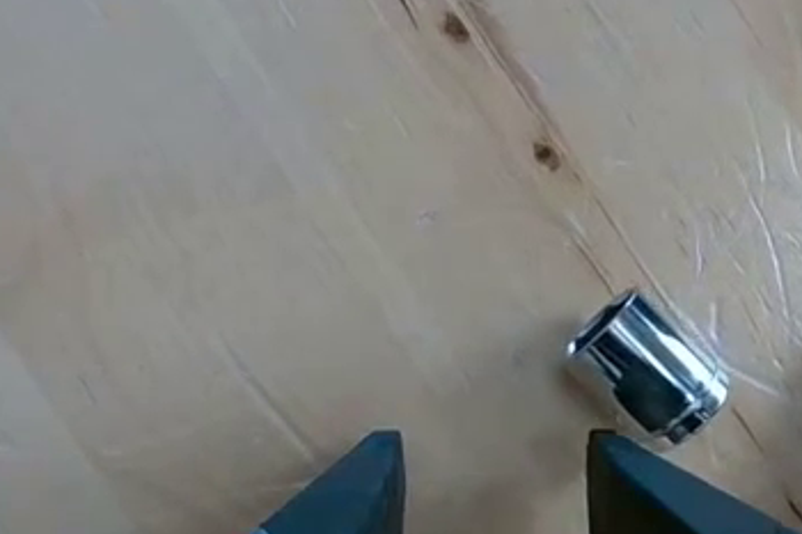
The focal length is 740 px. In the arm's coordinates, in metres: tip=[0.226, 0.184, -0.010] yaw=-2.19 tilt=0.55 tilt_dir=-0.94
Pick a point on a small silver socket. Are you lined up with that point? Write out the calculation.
Small silver socket: at (649, 365)
Spot straight below the gripper: (487, 465)
Gap right in the picture ≈ 0.023 m
Gap up in the picture ≈ 0.015 m
Picture right, in the arm's axes = (cos(yaw), sin(yaw)) = (cos(-2.19), sin(-2.19)) = (-0.580, -0.814)
Picture up, in the arm's axes = (-sin(yaw), cos(yaw)) = (0.814, -0.580)
Move = gap right × picture right + gap up × picture up = 0.023 × (-0.580, -0.814) + 0.015 × (0.814, -0.580) = (-0.001, -0.027) m
Target = tip + move = (0.226, 0.184) + (-0.001, -0.027) = (0.225, 0.157) m
Length of the move = √((-0.001)² + (-0.027)²) = 0.027 m
Lined up (within 0.02 m)? 0.027 ≥ 0.02, so no
